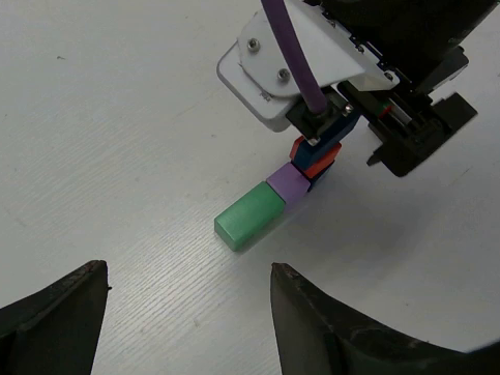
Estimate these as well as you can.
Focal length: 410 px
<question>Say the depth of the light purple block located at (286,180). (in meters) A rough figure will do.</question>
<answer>0.37 meters</answer>
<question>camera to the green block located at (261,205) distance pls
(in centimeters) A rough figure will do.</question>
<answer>36 centimeters</answer>
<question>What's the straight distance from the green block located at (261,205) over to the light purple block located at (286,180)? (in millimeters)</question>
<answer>33 millimeters</answer>
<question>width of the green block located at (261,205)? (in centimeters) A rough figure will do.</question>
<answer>3 centimeters</answer>
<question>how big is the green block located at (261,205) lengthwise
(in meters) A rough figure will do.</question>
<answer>0.06 meters</answer>
